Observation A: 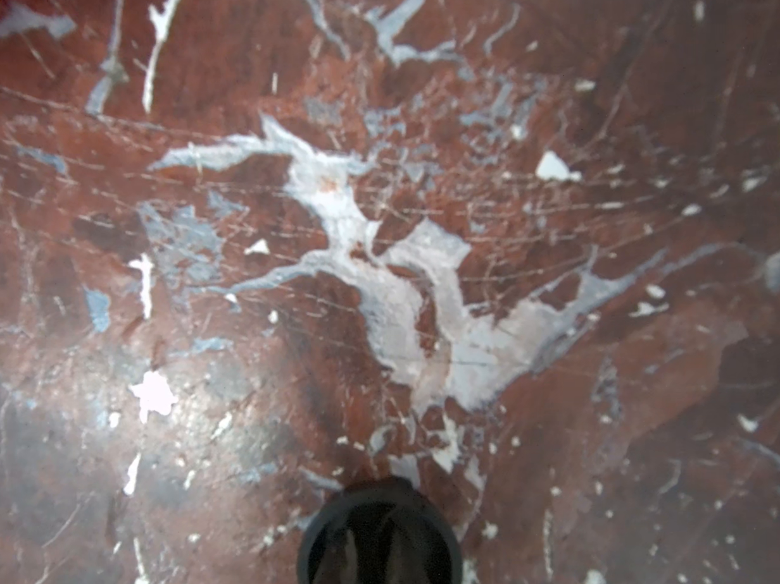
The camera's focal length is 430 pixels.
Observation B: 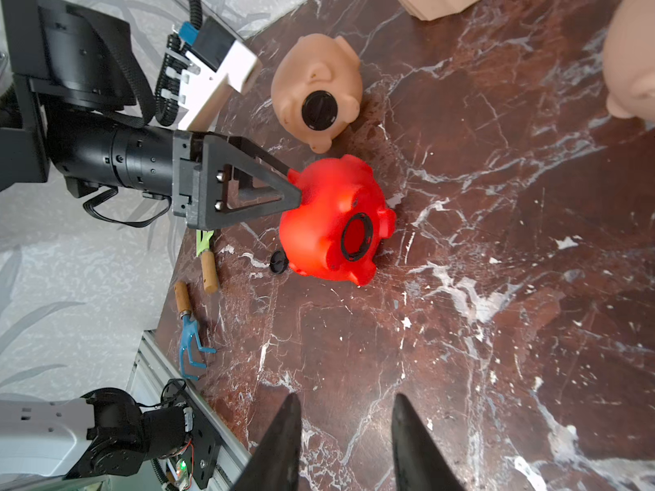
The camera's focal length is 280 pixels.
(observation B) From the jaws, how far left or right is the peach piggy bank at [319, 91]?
31 millimetres left.
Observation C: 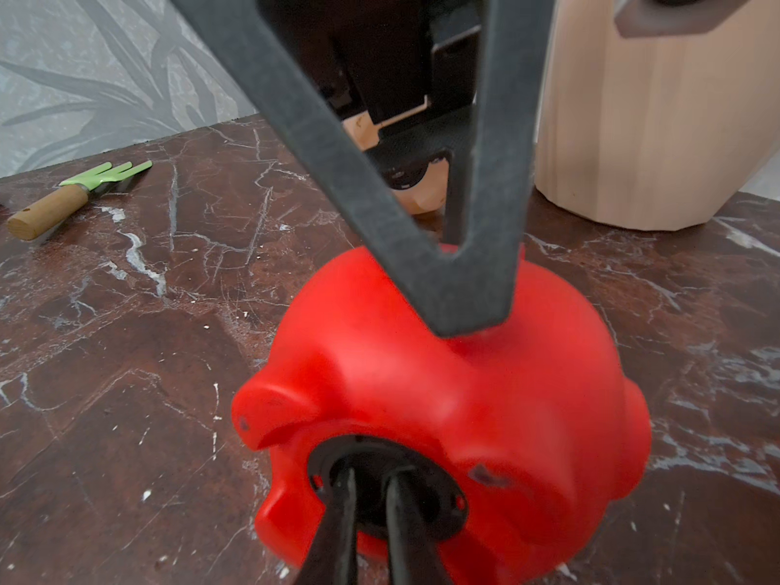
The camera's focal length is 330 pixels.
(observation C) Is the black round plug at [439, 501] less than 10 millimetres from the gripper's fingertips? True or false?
False.
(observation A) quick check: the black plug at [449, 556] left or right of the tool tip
Right.
